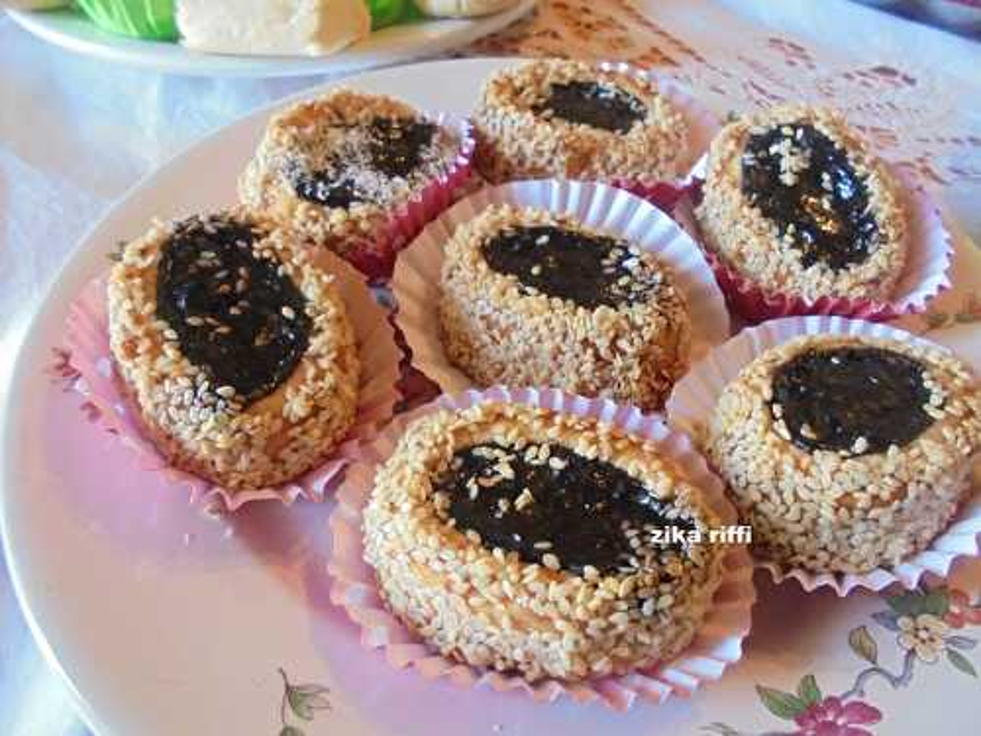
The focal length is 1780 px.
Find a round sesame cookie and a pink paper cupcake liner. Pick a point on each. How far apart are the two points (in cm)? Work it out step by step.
Round sesame cookie: pixel (540, 544), depth ≈ 25.9 cm
Pink paper cupcake liner: pixel (607, 689), depth ≈ 26.0 cm
Difference across the image ≈ 2.3 cm
Depth difference = 26.0 - 25.9 = 0.1 cm
Straight-line distance = √(difference across the image² + depth difference²) = √(2.3² + 0.1²) = 2.3 cm
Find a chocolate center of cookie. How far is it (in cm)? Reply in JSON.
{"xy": [556, 507], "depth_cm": 26.3}
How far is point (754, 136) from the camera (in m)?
0.333
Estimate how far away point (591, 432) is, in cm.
27.5
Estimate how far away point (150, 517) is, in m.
0.284
